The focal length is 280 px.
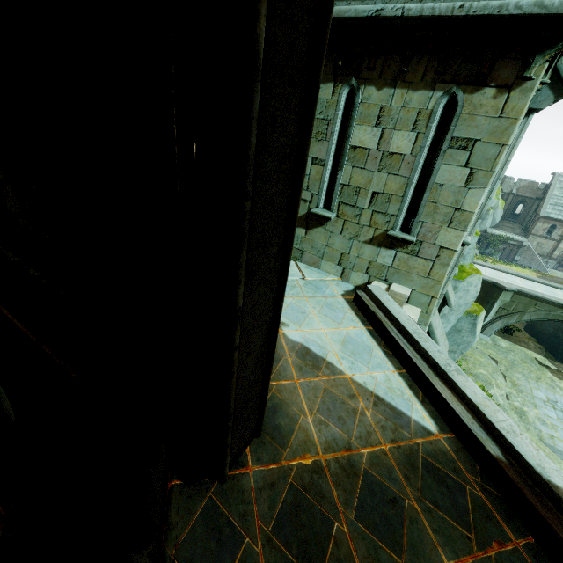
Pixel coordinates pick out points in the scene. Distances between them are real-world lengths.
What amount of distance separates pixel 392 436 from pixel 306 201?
4.51 meters

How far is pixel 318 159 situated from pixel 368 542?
5532 millimetres

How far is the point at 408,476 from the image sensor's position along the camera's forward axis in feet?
8.95

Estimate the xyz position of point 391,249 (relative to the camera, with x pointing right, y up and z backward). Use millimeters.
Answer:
(2097, 615, -5391)

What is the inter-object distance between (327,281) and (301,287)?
711 millimetres

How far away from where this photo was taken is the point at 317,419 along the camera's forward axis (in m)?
3.12

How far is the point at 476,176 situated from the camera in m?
4.32

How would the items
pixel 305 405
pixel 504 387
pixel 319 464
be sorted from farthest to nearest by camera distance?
pixel 504 387
pixel 305 405
pixel 319 464

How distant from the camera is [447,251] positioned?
16.1ft

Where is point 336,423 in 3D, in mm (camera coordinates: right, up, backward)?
(607, -1569, -3109)

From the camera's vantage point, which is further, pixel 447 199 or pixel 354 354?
pixel 447 199

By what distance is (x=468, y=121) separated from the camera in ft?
13.6

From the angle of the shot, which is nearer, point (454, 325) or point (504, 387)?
point (454, 325)

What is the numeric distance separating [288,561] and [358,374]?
7.01ft

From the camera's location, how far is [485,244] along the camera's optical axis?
46531 millimetres

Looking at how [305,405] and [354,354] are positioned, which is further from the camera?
[354,354]

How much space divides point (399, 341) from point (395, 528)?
2.28 m

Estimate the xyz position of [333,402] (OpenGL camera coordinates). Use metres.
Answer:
(0.62, -1.44, -3.35)

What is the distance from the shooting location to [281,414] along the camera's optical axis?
10.2 ft

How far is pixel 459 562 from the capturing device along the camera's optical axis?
87.0 inches

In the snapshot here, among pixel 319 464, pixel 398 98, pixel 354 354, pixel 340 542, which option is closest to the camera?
pixel 340 542

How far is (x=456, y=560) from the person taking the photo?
2219 millimetres

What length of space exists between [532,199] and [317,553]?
63144mm
